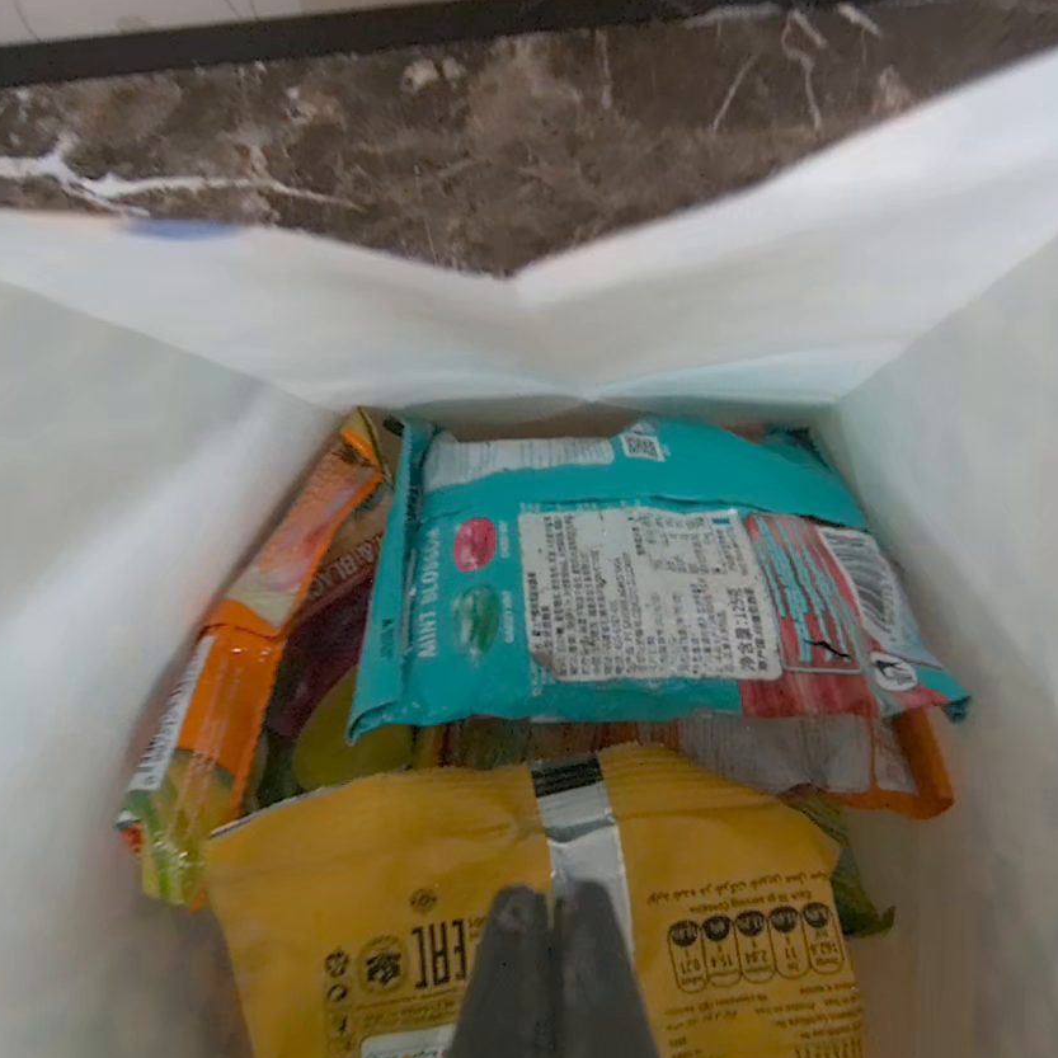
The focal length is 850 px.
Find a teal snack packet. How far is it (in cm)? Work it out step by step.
Location: (652, 570)
Edges: (379, 576), (890, 561)
Size in pixels = sqrt((890 - 379)**2 + (576 - 561)**2) = 511 px
Physical size ~ 13.5 cm
Depth = focal length * physical size / size in pixels = 850 * 13.5 / 511 = 22.5 cm
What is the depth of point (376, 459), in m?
0.25
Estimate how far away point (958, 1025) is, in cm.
21.6
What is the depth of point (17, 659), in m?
0.16
